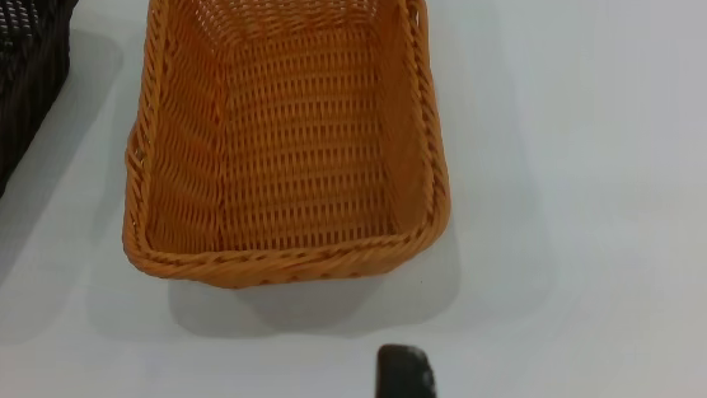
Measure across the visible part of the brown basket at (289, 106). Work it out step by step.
Actual span ~ 19.6 cm
Edge pixels: (141, 93), (434, 103)
Span in pixels = sqrt((434 - 141)**2 + (103 - 93)**2) = 293 px
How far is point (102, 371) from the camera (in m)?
0.519
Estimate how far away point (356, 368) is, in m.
0.492
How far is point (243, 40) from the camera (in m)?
0.630
